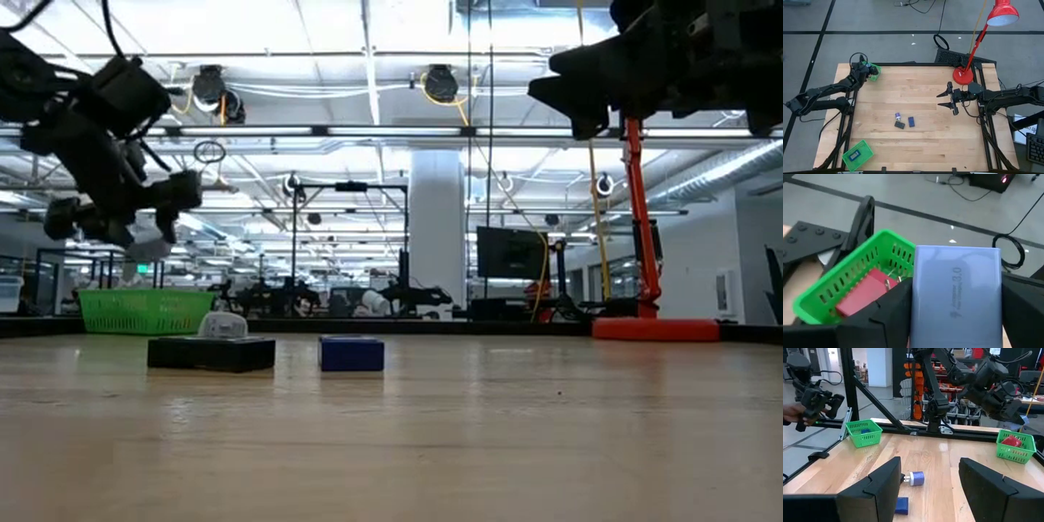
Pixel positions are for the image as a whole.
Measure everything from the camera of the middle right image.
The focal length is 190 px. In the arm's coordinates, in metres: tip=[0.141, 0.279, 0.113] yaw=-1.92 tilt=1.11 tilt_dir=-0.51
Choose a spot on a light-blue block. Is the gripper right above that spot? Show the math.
Light-blue block: at (957, 289)
Where the gripper would land: (953, 283)
Offset right in the image ≈ -0.004 m
Offset up in the image ≈ -0.012 m
Image right, in the arm's axes = (cos(yaw), sin(yaw)) = (cos(-1.92), sin(-1.92)) = (-0.342, -0.940)
Image up, in the arm's axes = (-sin(yaw), cos(yaw)) = (0.940, -0.342)
Move = offset right × image right + offset up × image up = -0.004 × (-0.342, -0.940) + (-0.012) × (0.940, -0.342) = (-0.010, 0.008) m
Target = tip + move = (0.141, 0.279) + (-0.010, 0.008) = (0.131, 0.287) m
Length of the move = √((-0.010)² + 0.008²) = 0.013 m
Lined up (within 0.02 m)? 0.013 < 0.02, so yes
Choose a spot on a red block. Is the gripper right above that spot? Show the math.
Red block: at (862, 294)
Where the gripper would land: (953, 283)
Offset right in the image ≈ -0.057 m
Offset up in the image ≈ 0.031 m (measured parallel to the ground, though from here the point appears below the landing spot)
Image right, in the arm's axes = (cos(yaw), sin(yaw)) = (cos(-1.92), sin(-1.92)) = (-0.342, -0.940)
Image up, in the arm's axes = (-sin(yaw), cos(yaw)) = (0.940, -0.342)
Move = offset right × image right + offset up × image up = -0.057 × (-0.342, -0.940) + 0.031 × (0.940, -0.342) = (0.049, 0.043) m
Target = tip + move = (0.141, 0.279) + (0.049, 0.043) = (0.190, 0.322) m
Length of the move = √(0.049² + 0.043²) = 0.065 m
Lined up (within 0.02 m)? 0.065 ≥ 0.02, so no
